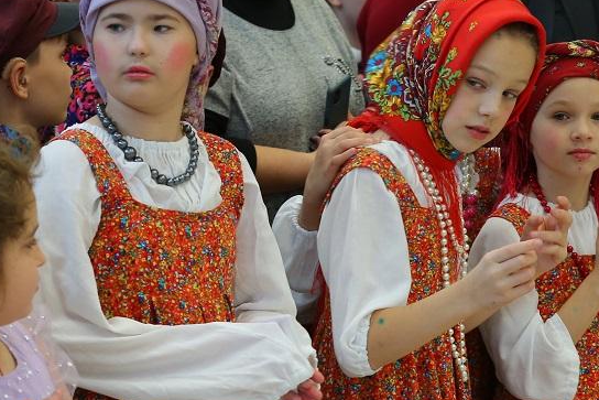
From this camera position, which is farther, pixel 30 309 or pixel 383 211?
pixel 383 211

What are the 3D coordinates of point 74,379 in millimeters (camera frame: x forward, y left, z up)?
(2205, 341, -272)

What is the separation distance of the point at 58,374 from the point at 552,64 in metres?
1.19

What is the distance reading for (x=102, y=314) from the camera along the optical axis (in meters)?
2.23

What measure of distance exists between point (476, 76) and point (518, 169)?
33cm

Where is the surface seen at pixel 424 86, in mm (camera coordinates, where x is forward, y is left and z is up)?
(2638, -228, 206)

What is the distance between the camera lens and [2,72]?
266cm

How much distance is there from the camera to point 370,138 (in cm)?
266

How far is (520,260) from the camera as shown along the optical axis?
8.00 ft

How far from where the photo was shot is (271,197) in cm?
311

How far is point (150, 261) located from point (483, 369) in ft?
3.00

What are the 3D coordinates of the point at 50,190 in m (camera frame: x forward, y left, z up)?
(2.25, 0.38, 0.02)

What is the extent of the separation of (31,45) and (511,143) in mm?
946

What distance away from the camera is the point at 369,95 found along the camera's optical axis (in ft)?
9.99

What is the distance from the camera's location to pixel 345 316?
251 centimetres

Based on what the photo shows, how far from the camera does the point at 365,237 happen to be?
8.34 ft

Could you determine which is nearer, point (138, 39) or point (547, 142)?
point (138, 39)

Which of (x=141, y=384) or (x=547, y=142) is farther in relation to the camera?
(x=547, y=142)

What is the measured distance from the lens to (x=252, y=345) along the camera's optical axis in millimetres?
2273

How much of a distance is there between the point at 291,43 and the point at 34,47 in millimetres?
727

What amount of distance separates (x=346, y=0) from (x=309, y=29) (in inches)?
53.4
